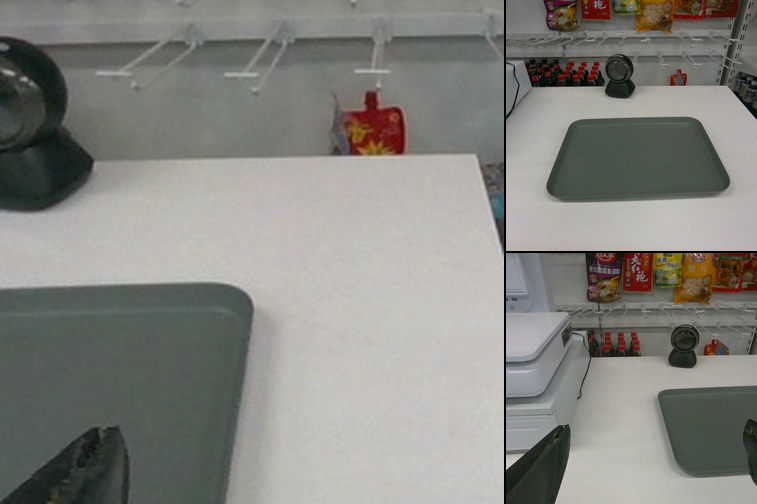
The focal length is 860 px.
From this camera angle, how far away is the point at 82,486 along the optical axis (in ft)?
0.292

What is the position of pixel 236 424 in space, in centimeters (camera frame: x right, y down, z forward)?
(-0.7, 9.3, 47.3)

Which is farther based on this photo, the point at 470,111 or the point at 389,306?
the point at 470,111

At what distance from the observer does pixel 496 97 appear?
118.9 cm

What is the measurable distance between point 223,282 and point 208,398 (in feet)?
0.438

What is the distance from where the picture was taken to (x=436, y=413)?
479 millimetres

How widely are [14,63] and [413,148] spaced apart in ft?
2.224

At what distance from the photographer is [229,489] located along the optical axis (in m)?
0.446

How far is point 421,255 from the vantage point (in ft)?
2.075

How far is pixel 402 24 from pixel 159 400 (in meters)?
0.796

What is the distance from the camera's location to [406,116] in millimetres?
1217

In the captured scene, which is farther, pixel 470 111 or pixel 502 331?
pixel 470 111

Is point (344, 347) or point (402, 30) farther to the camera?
point (402, 30)

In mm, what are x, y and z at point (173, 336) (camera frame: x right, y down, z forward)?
(-47, 54, 561)

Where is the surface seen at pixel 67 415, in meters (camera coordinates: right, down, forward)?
(-0.101, 0.092, 0.503)

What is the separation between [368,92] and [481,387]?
29.13 inches

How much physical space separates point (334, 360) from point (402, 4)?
74.3cm

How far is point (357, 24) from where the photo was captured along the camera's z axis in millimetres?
1155

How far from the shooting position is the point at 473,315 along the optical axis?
559 millimetres

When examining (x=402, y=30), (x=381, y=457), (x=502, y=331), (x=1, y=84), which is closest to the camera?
(x=381, y=457)

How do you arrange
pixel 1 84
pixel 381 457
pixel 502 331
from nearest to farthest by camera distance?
1. pixel 381 457
2. pixel 502 331
3. pixel 1 84

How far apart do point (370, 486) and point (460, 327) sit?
0.498 ft

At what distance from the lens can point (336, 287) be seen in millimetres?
603
